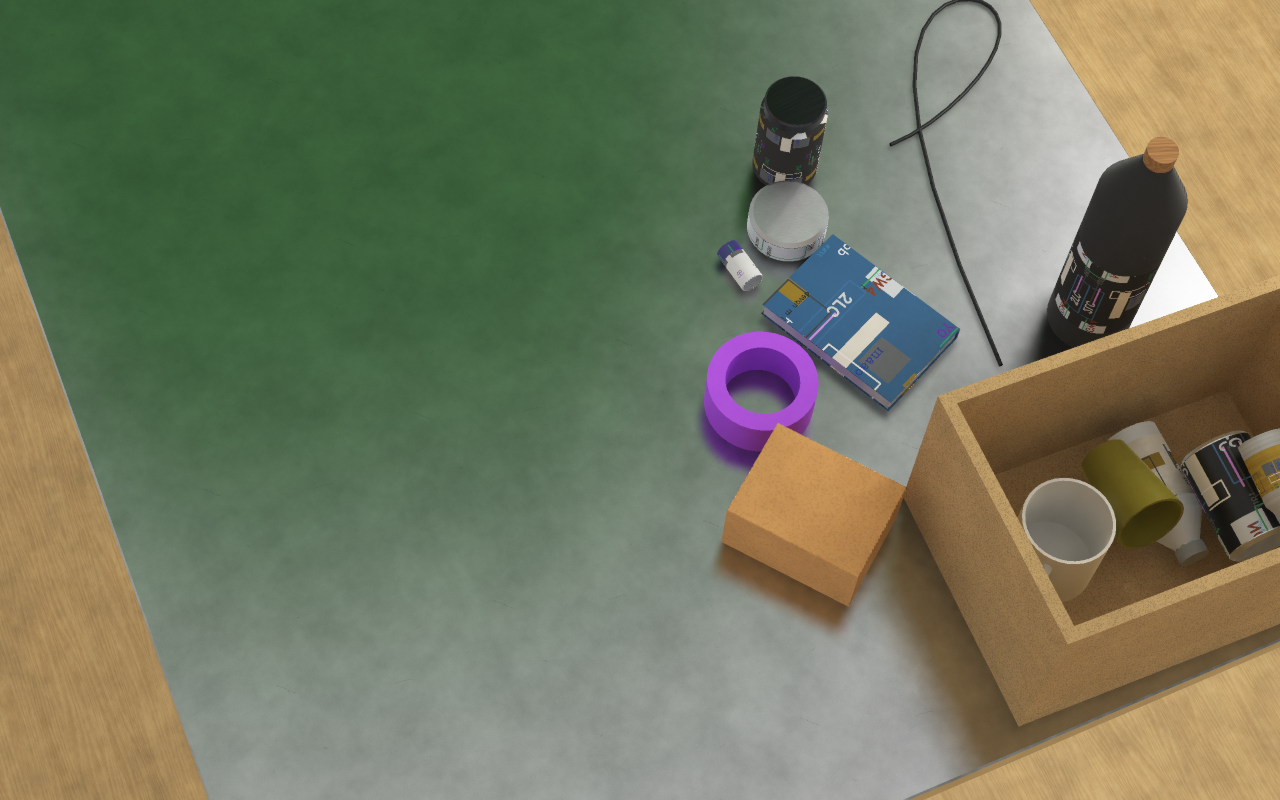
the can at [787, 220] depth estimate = 2.3 m
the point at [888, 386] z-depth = 2.2 m
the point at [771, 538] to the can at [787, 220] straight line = 0.4 m
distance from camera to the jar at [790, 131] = 2.2 m
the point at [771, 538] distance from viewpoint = 2.1 m
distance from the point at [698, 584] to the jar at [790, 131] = 0.5 m
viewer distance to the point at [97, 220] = 2.3 m
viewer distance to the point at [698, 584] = 2.1 m
